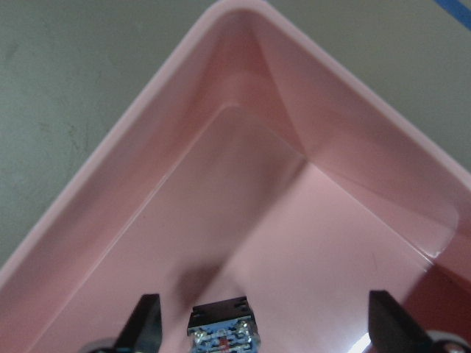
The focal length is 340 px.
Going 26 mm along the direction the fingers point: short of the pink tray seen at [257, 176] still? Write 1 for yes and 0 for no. 1
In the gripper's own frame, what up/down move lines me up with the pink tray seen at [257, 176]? 54 mm up
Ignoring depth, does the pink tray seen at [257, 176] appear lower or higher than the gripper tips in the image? higher
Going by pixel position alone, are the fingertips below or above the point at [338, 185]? below
